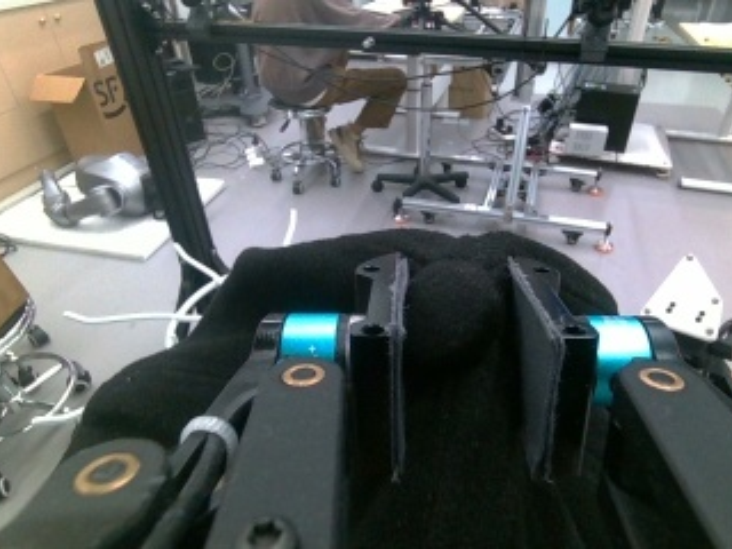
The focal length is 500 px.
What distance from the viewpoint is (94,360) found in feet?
5.502

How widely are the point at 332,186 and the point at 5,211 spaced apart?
5.136 ft

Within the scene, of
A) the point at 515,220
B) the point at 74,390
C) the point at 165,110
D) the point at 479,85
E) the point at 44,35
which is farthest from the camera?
the point at 479,85

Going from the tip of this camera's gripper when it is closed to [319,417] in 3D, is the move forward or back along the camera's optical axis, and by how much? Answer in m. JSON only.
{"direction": "back", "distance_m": 0.048}

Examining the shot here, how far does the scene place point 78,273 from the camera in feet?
6.824

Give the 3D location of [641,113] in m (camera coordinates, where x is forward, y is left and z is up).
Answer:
(3.226, -1.886, 1.103)

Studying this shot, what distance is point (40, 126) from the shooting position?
2.705 m

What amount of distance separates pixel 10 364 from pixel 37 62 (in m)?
1.895

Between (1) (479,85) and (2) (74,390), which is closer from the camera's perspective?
(2) (74,390)

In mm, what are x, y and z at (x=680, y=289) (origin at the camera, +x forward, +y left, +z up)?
(373, -250, -12)

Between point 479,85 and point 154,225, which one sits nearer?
point 154,225

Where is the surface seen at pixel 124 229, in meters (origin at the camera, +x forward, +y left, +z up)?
(2.275, 1.063, 0.199)

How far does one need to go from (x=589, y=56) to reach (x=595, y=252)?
1.295 meters

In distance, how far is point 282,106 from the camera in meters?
2.315

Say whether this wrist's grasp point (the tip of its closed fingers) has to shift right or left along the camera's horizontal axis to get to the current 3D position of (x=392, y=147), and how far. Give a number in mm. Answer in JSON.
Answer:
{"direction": "right", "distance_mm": 143}

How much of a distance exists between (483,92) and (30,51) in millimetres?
2597

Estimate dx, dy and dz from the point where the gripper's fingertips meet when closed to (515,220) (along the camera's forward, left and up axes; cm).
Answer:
(202.4, -64.4, 24.3)

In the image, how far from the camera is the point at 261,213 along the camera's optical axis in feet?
7.825

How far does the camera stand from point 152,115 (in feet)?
4.011

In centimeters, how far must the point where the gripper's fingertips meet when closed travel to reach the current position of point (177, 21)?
129.0

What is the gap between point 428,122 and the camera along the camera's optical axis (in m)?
2.646

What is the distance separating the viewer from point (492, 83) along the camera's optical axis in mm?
3286

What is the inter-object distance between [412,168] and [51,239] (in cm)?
173.7

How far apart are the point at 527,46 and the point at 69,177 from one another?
8.284 feet

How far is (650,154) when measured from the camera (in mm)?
2673

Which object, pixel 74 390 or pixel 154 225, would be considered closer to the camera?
pixel 74 390

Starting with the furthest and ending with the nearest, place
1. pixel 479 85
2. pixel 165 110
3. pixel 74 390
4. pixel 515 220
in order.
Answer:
1. pixel 479 85
2. pixel 515 220
3. pixel 74 390
4. pixel 165 110
